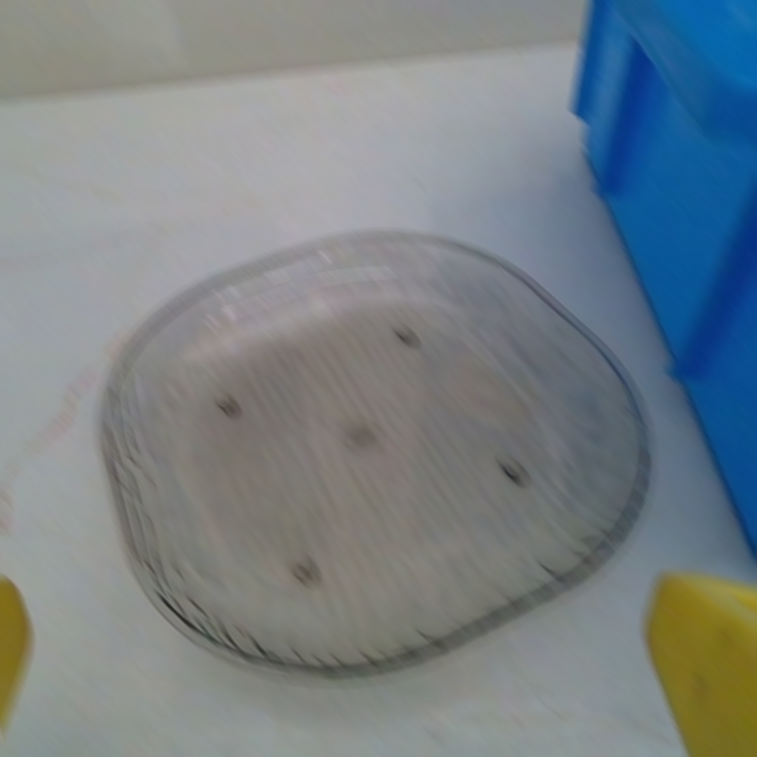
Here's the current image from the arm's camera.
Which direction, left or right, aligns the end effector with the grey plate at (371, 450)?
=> Right.
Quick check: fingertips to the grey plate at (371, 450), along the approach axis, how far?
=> 9.1 cm.
